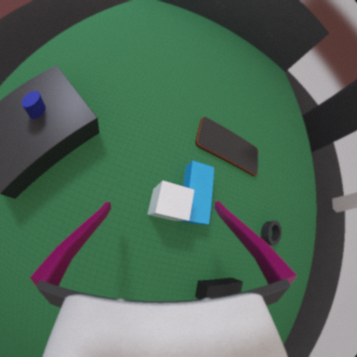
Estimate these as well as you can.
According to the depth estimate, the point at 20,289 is 10.3 cm from the camera.
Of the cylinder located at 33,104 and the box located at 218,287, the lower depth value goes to the cylinder.
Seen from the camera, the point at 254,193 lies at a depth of 28.3 cm.
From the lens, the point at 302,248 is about 31.7 cm away.
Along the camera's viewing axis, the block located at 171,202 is 17.2 cm out.
